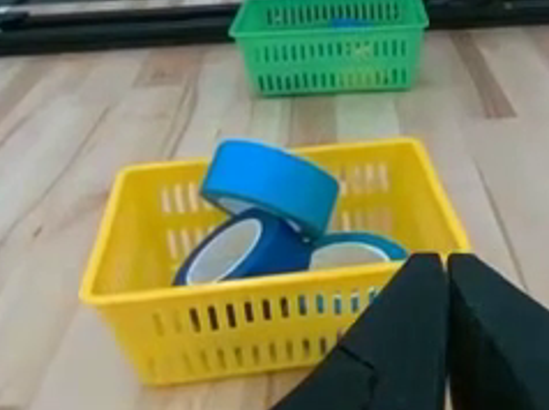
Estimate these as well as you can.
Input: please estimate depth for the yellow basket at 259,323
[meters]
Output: roughly 0.296 m
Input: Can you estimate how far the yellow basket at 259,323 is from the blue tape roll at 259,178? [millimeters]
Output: roughly 63 mm
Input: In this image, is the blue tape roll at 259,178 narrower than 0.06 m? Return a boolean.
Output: true
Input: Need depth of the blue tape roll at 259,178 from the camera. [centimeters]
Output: roughly 32.3 cm
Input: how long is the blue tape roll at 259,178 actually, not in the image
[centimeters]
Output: roughly 5.7 cm
